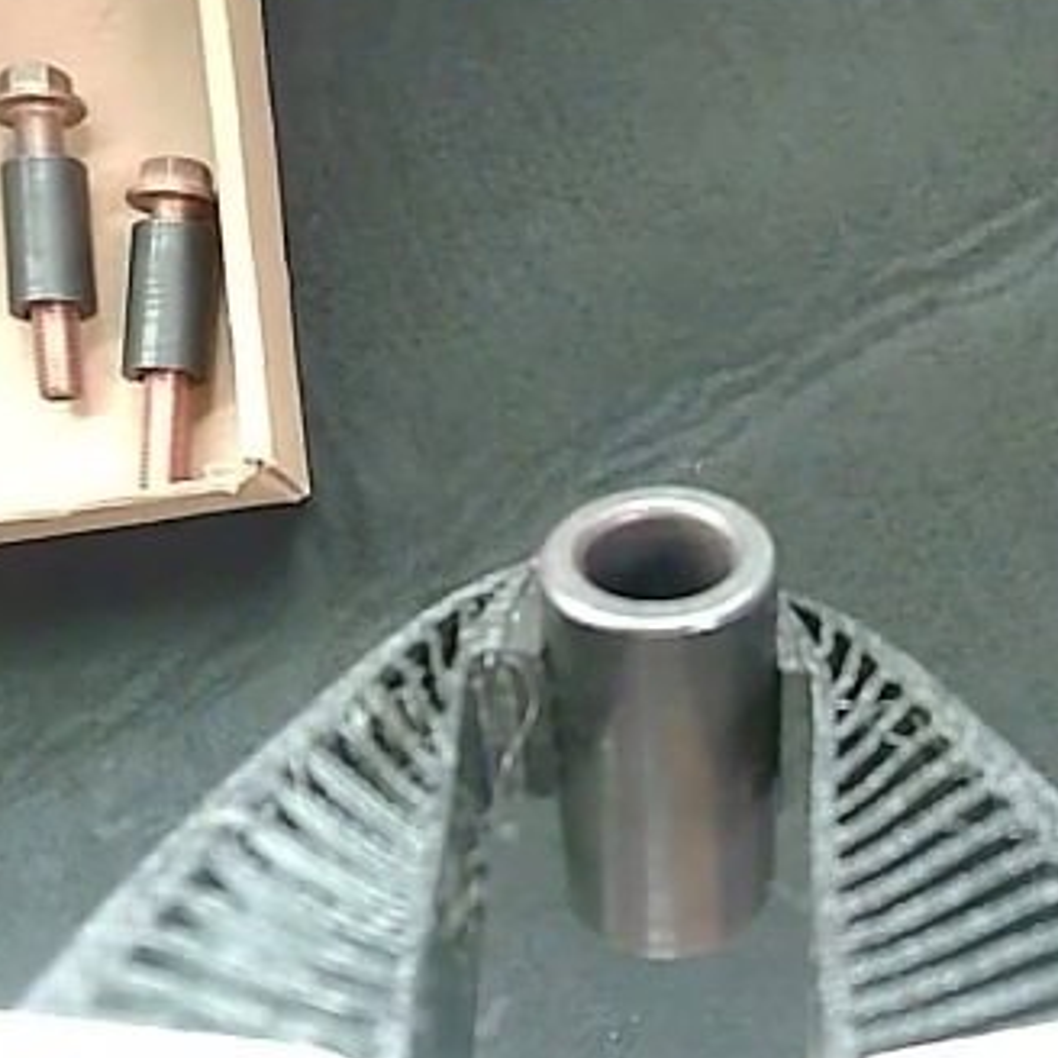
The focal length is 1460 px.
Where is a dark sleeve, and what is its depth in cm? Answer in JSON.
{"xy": [659, 724], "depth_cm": 11.6}
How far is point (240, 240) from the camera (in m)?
0.297
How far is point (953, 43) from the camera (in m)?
0.354
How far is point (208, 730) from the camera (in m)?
0.311
